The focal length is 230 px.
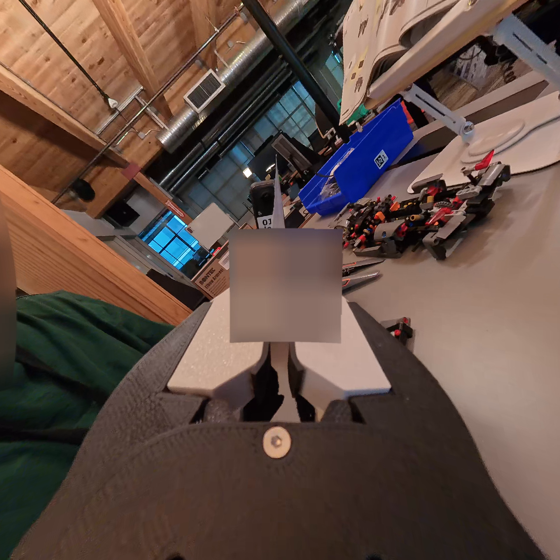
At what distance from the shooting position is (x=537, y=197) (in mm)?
235

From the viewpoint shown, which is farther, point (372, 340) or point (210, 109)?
point (210, 109)

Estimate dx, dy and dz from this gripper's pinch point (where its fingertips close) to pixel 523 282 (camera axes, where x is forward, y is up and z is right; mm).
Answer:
(38, -17, 197)

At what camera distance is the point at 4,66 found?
90.11 inches

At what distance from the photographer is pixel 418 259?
29.8 cm

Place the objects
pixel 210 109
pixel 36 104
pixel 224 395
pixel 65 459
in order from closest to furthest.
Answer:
pixel 224 395, pixel 65 459, pixel 36 104, pixel 210 109

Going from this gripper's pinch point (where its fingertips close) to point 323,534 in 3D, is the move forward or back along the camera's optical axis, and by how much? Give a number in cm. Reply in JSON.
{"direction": "back", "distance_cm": 11.4}

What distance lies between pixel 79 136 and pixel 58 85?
0.536 meters

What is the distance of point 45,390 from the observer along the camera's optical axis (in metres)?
0.250

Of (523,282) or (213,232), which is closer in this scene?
(523,282)

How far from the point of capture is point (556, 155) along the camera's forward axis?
0.248 m

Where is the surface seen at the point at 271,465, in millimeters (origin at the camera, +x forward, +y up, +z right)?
(46, -36, -2)

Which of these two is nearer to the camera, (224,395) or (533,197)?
(224,395)

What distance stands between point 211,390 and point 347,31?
688 mm

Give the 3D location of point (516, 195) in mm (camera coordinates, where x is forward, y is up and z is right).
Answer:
(255, 92, 258)

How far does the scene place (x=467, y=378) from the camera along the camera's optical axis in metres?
0.173

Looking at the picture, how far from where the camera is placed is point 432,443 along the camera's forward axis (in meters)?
0.053

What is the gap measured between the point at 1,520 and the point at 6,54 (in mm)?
3963

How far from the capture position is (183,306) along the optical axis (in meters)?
0.855

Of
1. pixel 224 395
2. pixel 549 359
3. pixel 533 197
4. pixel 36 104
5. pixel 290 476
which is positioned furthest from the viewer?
pixel 36 104

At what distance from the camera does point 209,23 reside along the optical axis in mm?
3556

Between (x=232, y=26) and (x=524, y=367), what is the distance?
6057mm

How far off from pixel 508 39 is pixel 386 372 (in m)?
0.375

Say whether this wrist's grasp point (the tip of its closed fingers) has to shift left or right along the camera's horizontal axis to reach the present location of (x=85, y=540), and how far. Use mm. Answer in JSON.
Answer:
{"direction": "left", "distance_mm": 32}

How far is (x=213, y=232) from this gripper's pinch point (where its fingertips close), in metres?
4.844

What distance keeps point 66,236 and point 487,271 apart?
882 mm

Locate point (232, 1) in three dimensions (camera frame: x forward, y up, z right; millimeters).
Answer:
(3712, 4404, -754)
